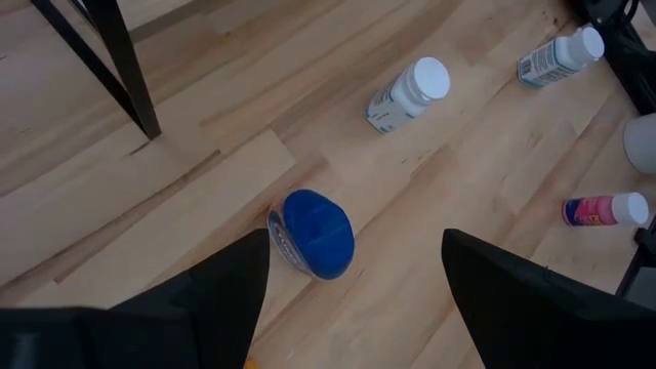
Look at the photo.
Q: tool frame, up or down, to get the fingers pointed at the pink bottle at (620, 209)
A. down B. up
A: A
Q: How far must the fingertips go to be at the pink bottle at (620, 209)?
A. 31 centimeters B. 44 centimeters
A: B
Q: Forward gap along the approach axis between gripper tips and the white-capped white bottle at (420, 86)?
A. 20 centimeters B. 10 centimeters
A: A
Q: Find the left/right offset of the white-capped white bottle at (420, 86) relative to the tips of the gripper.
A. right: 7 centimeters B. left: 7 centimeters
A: A
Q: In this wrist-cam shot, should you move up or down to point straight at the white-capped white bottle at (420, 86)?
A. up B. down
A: A
